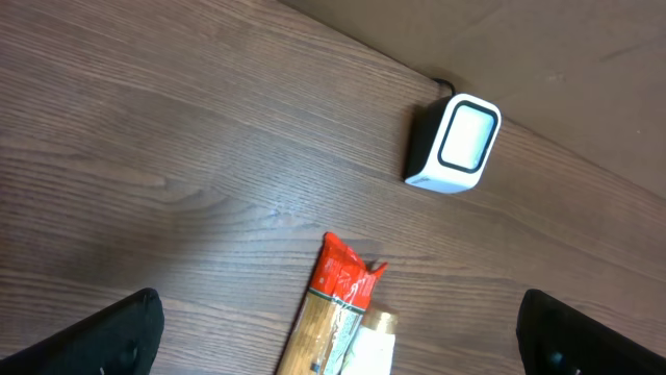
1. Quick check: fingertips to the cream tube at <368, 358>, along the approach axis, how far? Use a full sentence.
The approach-axis offset between the TCP and the cream tube at <368, 358> is 7.9 inches.
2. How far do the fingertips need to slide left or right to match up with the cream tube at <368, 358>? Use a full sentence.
Laterally, the cream tube at <368, 358> lies away from the gripper tips by 1.6 inches to the right.
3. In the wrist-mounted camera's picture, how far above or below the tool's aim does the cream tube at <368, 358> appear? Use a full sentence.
Viewed through the wrist-mounted camera, the cream tube at <368, 358> is displaced vertically from the gripper's boresight by 11.3 inches down.
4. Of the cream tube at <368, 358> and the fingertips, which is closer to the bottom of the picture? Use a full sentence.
The cream tube at <368, 358> is nearer the bottom of the picture than the fingertips.
